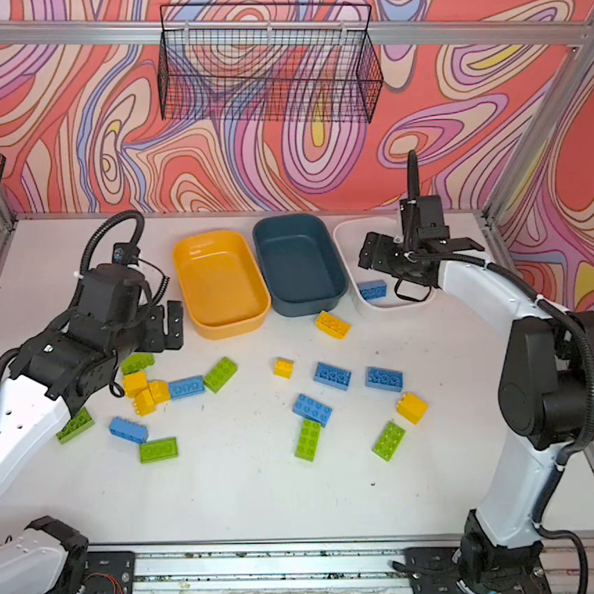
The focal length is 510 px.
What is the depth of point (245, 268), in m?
1.106
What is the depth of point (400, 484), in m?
0.840
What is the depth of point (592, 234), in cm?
94.5
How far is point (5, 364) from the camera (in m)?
0.509
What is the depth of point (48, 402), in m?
0.484
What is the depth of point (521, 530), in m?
0.622
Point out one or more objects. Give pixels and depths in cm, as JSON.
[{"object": "yellow lego", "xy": [411, 407], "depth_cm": 90.9}, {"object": "yellow sloped lego near bins", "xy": [330, 324], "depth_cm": 102.5}, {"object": "yellow plastic bin", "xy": [226, 289], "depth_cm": 110.1}, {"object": "dark teal plastic bin", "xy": [304, 255], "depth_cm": 114.3}, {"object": "yellow lego cluster block two", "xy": [157, 393], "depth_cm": 91.8}]
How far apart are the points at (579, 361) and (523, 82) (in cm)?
70.4
